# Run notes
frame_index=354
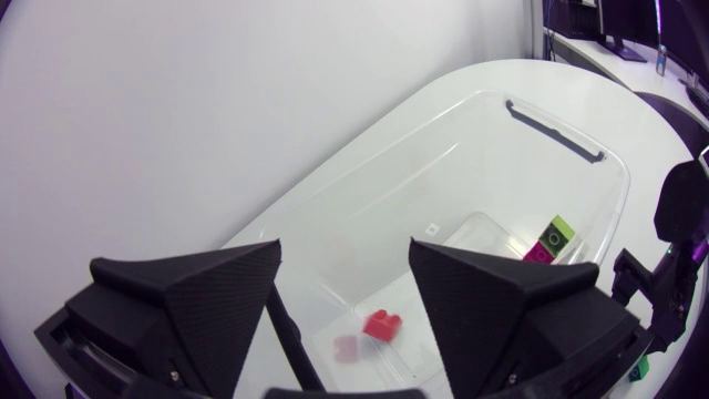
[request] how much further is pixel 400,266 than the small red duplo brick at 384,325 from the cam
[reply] 5.2 centimeters.
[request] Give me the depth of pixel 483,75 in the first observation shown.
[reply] 58.6 centimeters.
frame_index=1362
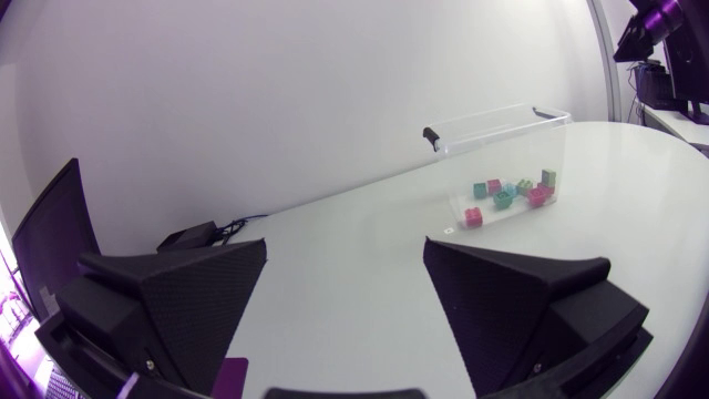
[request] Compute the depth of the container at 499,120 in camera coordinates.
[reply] 48.5 centimeters.
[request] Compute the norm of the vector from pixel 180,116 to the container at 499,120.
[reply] 94.3 centimeters.
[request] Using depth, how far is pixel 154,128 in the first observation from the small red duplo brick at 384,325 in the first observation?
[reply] 40.7 centimeters.
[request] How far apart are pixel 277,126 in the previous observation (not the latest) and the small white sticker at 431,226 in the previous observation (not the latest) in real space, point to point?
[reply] 30.8 centimeters.
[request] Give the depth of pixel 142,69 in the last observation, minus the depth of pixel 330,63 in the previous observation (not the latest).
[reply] 18.4 centimeters.
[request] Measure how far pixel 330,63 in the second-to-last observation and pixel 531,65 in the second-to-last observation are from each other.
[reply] 63.9 centimeters.
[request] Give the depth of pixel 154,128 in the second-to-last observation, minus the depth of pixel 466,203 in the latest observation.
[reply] -11.9 centimeters.
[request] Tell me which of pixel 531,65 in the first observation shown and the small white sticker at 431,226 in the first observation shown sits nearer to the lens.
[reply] The small white sticker at 431,226 in the first observation shown.
